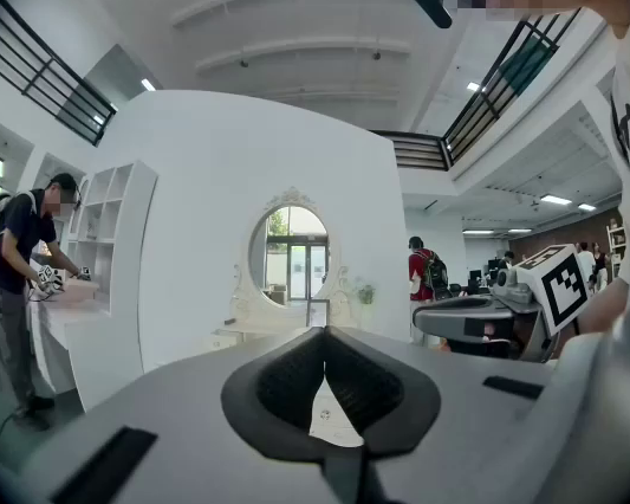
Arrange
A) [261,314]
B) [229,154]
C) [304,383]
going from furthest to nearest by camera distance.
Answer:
1. [229,154]
2. [261,314]
3. [304,383]

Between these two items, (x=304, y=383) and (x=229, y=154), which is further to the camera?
(x=229, y=154)

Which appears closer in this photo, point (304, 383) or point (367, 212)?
point (304, 383)

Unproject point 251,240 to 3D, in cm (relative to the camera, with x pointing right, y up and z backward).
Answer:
(-37.8, 6.4, -102.6)

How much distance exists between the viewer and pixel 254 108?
120.9 centimetres

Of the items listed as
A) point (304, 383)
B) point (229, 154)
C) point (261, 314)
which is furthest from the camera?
point (229, 154)

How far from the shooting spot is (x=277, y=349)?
8.0 cm

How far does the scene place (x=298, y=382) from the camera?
0.08m

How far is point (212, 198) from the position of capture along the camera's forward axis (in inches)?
43.82

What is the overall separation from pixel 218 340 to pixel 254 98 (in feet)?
6.02

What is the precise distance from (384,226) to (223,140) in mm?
1357

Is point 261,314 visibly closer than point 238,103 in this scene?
Yes

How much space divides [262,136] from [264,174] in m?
0.34

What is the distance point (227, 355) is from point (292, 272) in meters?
0.99

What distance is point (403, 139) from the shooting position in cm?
295.0

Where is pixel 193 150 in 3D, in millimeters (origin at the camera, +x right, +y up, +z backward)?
(-1011, 813, -1184)

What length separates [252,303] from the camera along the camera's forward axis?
982 mm

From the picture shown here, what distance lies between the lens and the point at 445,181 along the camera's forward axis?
110.20 inches

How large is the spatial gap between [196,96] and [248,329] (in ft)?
7.40

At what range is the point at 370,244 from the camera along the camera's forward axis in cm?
100.8

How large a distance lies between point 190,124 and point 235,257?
4.487 ft

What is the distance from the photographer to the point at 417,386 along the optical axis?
4.9 cm

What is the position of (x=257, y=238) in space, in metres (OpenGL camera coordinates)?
(-0.353, 0.081, -1.060)
